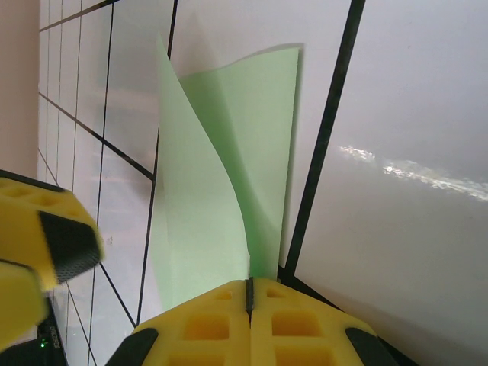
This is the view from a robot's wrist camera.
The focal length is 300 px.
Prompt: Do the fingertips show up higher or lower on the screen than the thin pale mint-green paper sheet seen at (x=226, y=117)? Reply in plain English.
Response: The fingertips are lower in the camera image.

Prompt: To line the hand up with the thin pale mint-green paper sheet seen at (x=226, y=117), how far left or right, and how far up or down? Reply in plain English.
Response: That's 9 millimeters left and 45 millimeters up.

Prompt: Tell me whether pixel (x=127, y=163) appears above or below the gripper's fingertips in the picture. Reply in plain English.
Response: In the picture, pixel (x=127, y=163) is above the gripper's fingertips.

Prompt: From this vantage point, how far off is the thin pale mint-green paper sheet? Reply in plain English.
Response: 113 millimeters, roughly.

